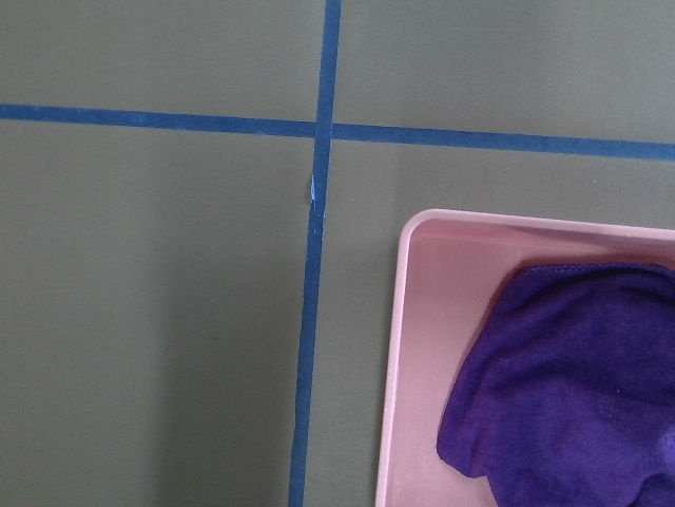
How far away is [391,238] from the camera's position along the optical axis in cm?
30.9

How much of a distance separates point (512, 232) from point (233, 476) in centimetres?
23.9

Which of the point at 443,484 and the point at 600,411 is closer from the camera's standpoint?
the point at 600,411

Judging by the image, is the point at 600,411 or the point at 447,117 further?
the point at 447,117

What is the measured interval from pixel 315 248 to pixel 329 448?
130 millimetres

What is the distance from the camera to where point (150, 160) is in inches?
12.45

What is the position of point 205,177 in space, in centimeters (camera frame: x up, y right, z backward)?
(4.8, -8.6, -31.5)

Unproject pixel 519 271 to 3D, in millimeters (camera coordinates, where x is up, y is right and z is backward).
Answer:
(-12, 111, -300)

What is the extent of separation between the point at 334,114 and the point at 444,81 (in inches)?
2.79

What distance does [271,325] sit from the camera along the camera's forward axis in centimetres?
31.6

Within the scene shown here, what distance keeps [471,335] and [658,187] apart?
0.476 ft

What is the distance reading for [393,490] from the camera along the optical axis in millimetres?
311

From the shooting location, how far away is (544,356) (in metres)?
0.283

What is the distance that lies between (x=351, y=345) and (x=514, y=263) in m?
0.114

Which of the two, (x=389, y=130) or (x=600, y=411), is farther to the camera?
(x=389, y=130)

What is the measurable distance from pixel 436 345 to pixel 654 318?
0.406 ft

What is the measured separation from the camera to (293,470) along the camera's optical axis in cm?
31.9

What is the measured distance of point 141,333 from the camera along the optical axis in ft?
1.054

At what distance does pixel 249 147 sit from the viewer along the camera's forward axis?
31.2 centimetres

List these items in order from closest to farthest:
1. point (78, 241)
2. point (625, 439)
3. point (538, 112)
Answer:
point (625, 439)
point (538, 112)
point (78, 241)

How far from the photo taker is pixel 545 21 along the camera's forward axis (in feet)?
0.977

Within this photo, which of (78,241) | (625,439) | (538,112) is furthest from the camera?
(78,241)

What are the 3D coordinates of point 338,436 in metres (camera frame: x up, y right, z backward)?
(-0.120, -0.001, -0.316)
